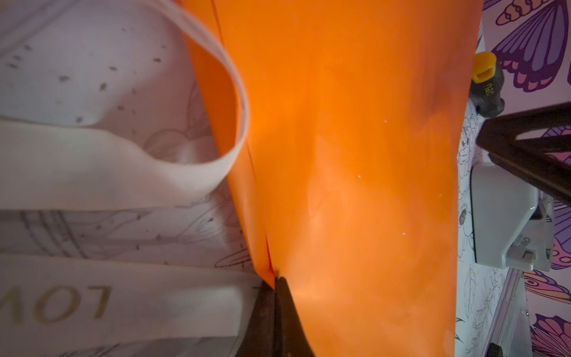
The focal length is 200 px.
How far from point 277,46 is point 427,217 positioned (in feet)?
0.603

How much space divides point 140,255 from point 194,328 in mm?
36

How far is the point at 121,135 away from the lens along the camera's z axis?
0.067m

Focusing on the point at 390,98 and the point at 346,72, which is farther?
the point at 390,98

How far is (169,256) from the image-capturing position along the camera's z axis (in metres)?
0.076

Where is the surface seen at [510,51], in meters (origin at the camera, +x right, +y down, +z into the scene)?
(0.359, -0.173, 0.304)

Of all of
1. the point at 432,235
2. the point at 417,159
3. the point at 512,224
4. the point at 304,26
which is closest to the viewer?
the point at 304,26

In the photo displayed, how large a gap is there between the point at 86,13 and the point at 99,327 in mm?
94

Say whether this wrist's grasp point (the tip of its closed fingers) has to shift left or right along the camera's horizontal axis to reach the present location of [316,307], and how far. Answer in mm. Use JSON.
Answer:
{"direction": "right", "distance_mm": 24}

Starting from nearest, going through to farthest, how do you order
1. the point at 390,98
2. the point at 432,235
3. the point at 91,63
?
the point at 91,63, the point at 390,98, the point at 432,235

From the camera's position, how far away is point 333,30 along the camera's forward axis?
0.304 feet

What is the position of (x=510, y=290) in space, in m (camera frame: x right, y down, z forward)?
(0.410, 0.188, 0.348)

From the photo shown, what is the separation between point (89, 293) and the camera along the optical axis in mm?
64

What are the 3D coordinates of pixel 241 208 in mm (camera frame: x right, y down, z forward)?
(-14, 13, 86)

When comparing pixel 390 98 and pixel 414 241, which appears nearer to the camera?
pixel 390 98

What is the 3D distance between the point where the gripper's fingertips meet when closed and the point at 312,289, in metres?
0.027

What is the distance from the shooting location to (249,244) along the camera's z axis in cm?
8.7

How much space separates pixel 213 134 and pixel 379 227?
0.113m

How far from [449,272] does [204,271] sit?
257mm

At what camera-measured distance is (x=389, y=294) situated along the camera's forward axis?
0.137m

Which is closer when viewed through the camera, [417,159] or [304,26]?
[304,26]

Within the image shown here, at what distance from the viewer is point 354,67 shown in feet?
0.341

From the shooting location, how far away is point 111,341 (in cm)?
6.7

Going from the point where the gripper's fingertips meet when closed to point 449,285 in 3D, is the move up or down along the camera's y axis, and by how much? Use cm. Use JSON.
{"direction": "down", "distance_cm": 5.9}

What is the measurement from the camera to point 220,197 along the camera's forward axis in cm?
8.5

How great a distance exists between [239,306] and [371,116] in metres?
0.116

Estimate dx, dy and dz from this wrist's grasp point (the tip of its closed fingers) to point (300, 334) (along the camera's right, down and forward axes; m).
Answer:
(0.009, -0.005, -0.033)
